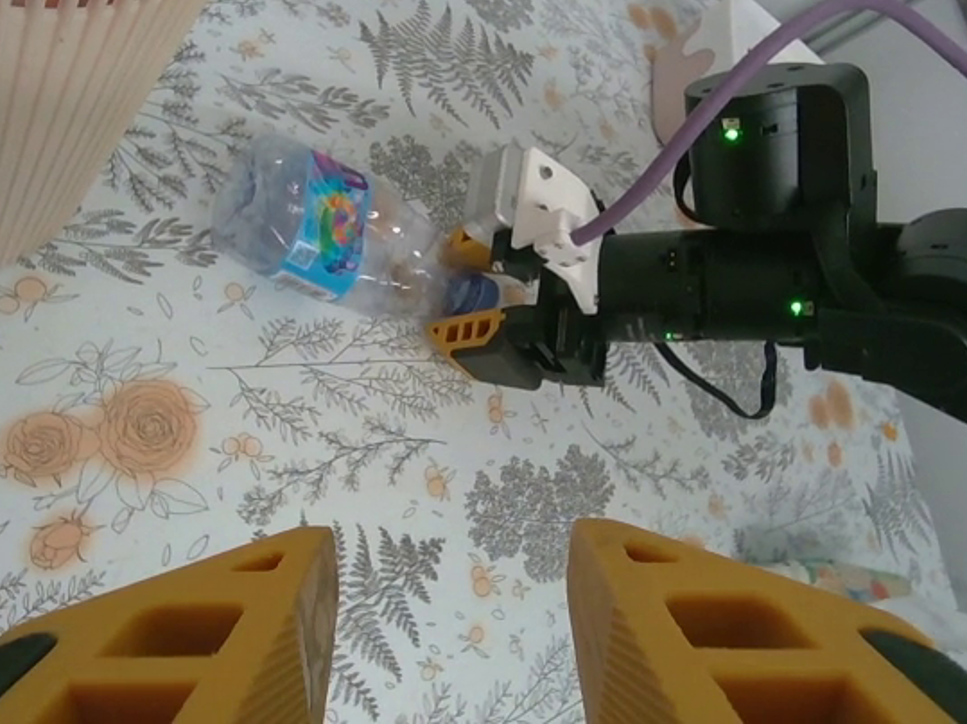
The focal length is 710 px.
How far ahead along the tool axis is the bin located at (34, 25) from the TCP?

Approximately 10.8 centimetres

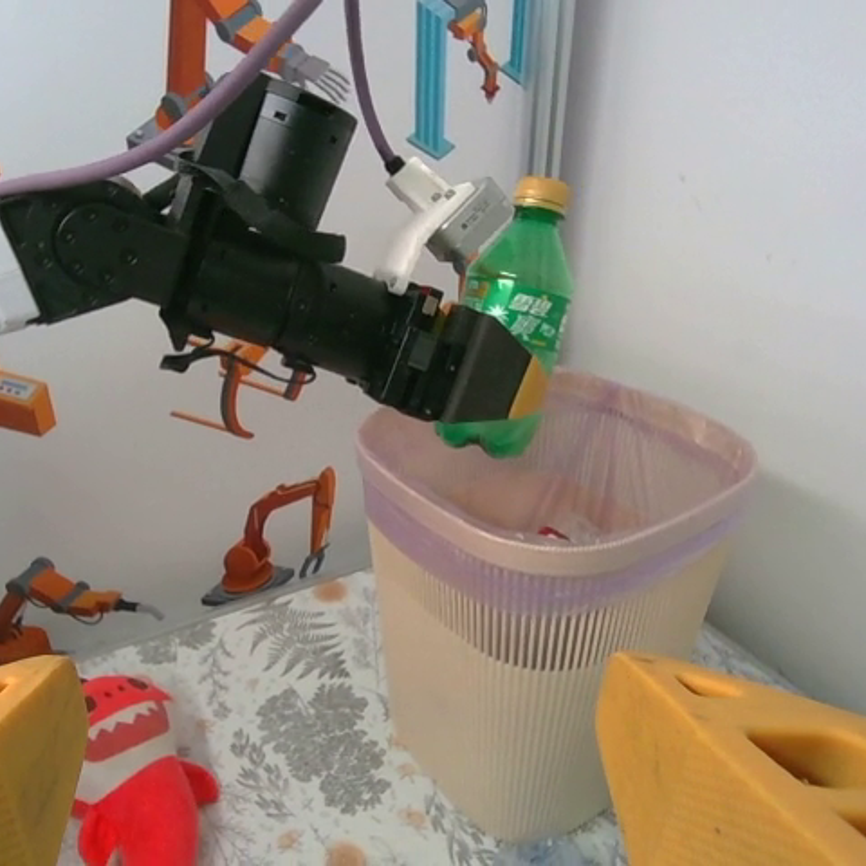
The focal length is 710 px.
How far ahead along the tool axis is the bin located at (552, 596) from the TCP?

Approximately 26.5 centimetres

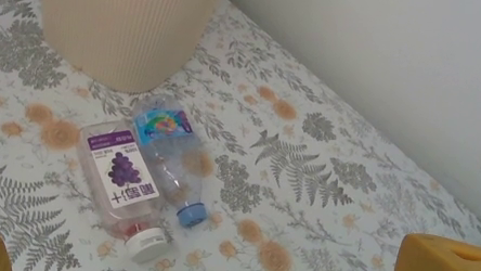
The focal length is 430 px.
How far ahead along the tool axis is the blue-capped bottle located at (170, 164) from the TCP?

Approximately 34.1 centimetres

